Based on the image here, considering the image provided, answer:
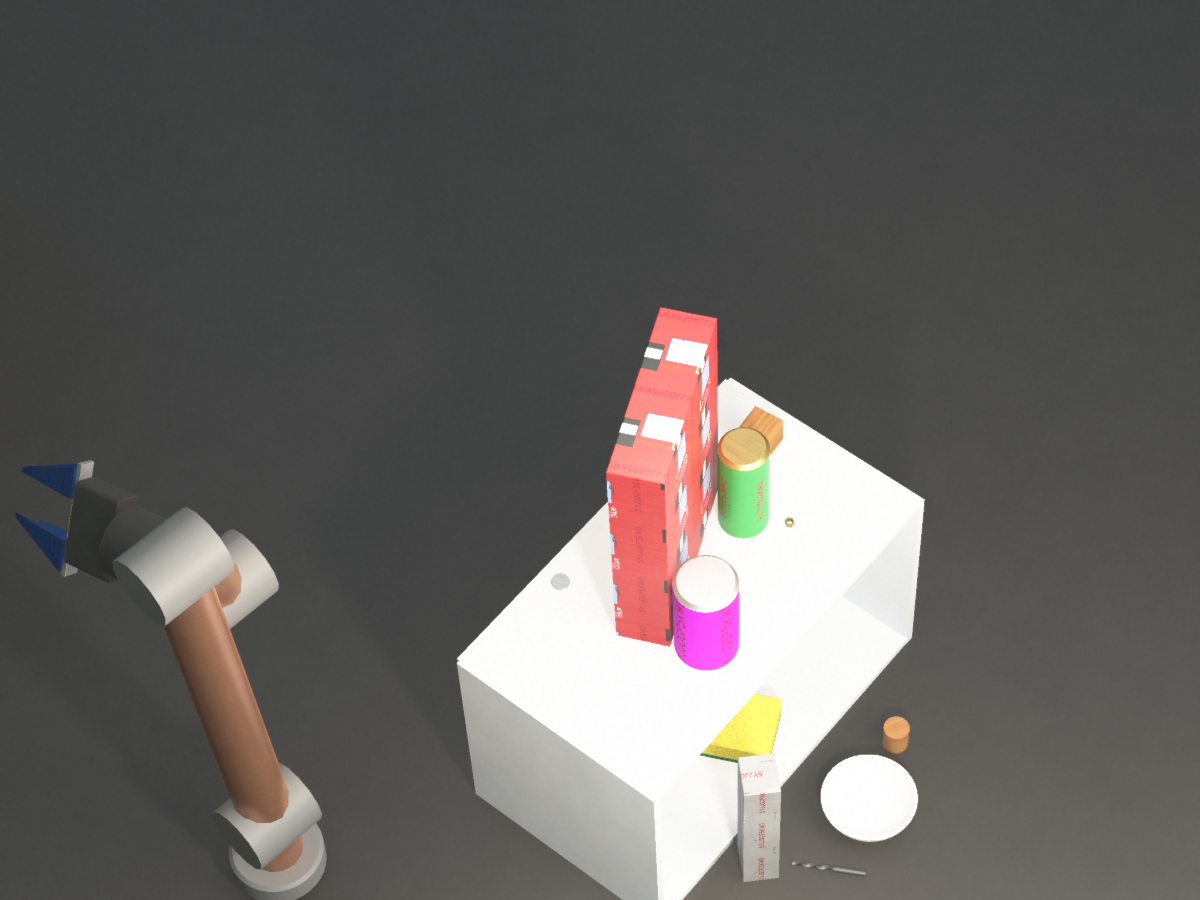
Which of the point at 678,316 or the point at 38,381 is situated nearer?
the point at 678,316

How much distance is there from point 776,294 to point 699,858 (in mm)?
766

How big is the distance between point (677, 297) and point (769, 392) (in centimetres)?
17.9

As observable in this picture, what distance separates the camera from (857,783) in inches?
132.12

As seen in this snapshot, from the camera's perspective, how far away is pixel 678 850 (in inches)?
130.58

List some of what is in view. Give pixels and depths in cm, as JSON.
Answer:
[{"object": "can", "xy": [706, 612], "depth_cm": 303.2}, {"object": "coin", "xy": [560, 581], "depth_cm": 319.4}]

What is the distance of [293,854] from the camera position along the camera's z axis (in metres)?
3.279

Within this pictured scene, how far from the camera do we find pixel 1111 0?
13.099ft

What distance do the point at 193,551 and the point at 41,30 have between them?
1.351m

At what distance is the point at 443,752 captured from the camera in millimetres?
3405

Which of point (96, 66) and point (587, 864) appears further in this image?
point (96, 66)

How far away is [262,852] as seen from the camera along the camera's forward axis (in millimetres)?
3208

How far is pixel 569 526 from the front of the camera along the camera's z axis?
3.566 meters

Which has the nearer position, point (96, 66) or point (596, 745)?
point (596, 745)

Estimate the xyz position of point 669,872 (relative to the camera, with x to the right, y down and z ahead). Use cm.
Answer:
(7.4, 44.9, 330.2)

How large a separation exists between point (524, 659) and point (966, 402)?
0.760m

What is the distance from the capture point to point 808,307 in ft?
12.241

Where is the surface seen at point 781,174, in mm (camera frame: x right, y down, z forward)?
(225, -341, 3849)
